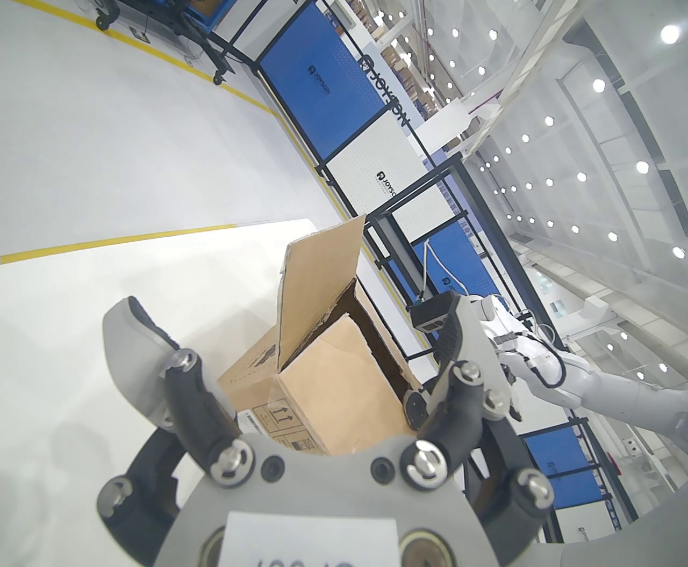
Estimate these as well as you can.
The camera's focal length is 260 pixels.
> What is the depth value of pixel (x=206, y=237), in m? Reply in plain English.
About 0.46 metres.
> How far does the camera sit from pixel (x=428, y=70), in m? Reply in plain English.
4.47 metres from the camera.
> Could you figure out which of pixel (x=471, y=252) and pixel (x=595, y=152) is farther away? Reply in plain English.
That's pixel (x=595, y=152).
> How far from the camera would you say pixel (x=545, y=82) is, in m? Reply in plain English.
Depth: 3.80 metres.
